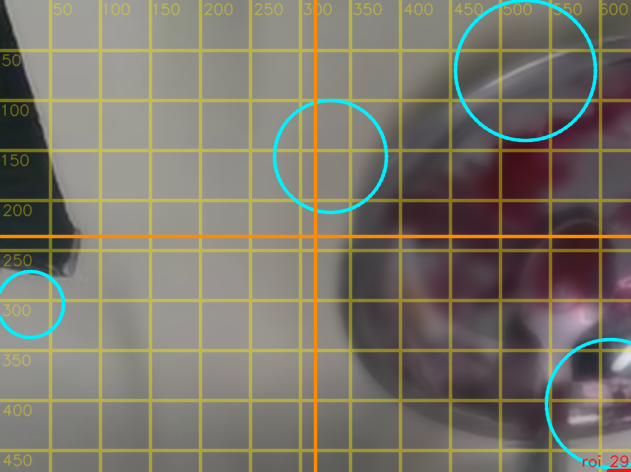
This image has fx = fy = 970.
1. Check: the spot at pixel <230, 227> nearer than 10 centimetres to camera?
no
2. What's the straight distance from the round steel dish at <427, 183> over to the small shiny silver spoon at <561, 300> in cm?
Best guess: 6.0 centimetres.
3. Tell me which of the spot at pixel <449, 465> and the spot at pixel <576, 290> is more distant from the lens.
The spot at pixel <449, 465>, it's more distant.
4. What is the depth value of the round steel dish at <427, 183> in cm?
Roughly 24.1 centimetres.
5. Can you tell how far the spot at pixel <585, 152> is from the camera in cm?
It's 24.1 centimetres away.
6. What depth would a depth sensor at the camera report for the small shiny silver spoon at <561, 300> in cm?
I'd estimate 27.1 centimetres.
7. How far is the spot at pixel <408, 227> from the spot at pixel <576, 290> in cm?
Just about 5.7 centimetres.
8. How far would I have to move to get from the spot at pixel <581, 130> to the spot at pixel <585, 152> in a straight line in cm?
Just about 0.8 centimetres.
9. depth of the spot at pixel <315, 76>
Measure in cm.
Close to 22.8 centimetres.
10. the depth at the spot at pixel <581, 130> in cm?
It's about 23.6 centimetres away.
